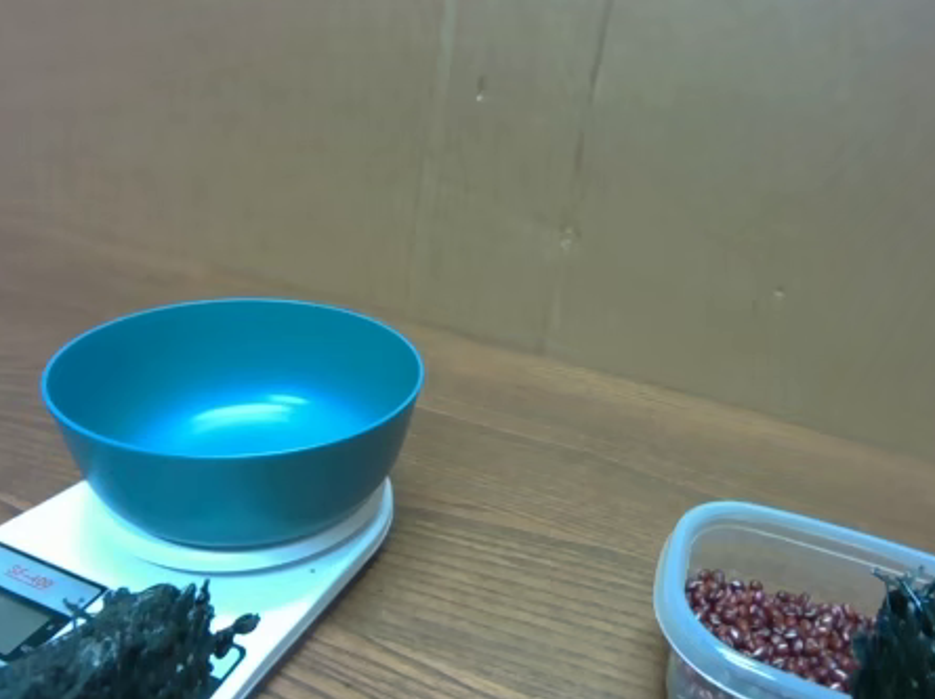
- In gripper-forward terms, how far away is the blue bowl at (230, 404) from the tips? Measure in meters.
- around 0.28 meters
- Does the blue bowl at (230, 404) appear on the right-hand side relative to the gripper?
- no
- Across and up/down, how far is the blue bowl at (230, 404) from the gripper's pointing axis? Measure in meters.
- left 0.18 meters, down 0.11 meters
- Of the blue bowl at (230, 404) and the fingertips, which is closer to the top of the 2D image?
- the blue bowl at (230, 404)
